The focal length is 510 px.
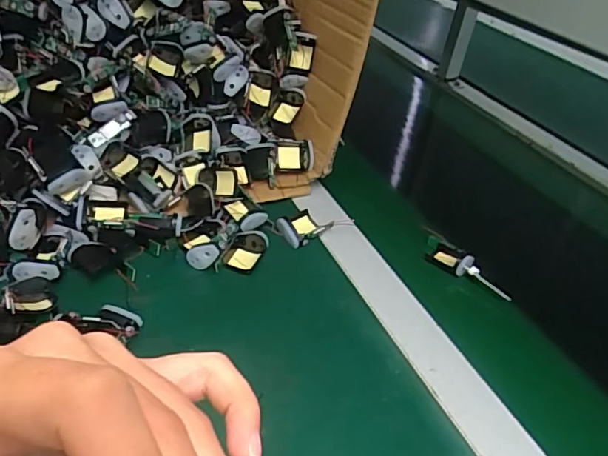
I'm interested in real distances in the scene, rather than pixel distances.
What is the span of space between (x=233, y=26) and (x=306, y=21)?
0.086m

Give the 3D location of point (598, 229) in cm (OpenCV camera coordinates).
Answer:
(41.5, 0.3, 72.3)

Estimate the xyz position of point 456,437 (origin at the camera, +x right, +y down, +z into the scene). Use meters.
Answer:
(0.110, 0.151, 0.369)

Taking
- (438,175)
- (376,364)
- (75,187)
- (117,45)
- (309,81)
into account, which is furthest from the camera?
(438,175)

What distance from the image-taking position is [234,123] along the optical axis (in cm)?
58.8

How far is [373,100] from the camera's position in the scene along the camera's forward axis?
1.186 m

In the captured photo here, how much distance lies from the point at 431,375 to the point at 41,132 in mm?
416

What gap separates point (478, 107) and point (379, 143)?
0.341 meters

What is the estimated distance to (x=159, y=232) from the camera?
474mm

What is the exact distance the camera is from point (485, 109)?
88.0 centimetres

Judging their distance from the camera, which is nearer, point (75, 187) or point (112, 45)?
point (75, 187)

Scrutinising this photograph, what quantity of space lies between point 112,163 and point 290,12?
0.826ft

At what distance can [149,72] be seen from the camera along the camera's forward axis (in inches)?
20.36

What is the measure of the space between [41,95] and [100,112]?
0.054 m

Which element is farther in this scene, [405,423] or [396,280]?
[396,280]

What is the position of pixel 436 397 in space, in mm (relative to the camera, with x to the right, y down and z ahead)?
(102, 130, 394)

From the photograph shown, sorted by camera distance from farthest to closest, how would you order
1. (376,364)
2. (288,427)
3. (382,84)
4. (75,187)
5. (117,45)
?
(382,84) > (117,45) > (75,187) > (376,364) > (288,427)

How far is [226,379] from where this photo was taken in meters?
0.159

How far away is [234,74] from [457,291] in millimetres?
333

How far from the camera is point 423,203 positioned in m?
0.950

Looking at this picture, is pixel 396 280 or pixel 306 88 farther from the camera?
pixel 306 88

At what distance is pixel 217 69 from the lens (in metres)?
0.545

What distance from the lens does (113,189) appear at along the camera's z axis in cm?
48.3
